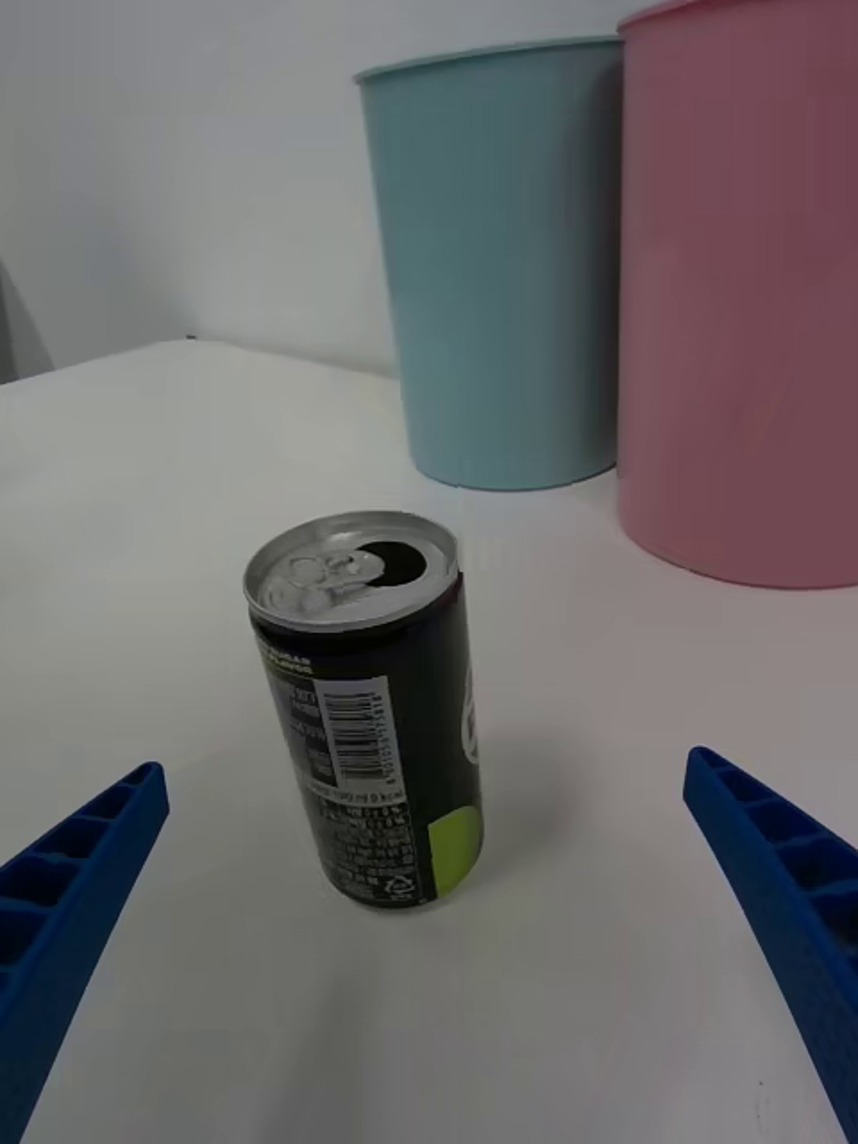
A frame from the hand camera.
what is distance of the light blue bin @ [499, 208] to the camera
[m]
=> Somewhere near 0.346 m.
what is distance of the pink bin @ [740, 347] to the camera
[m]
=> Somewhere near 0.277 m.
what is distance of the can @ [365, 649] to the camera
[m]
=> Somewhere near 0.153 m.
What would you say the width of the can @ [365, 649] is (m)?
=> Just about 0.049 m.
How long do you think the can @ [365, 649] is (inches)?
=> Approximately 4.4 in.
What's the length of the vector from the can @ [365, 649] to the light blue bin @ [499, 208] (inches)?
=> The distance is about 11.1 in.
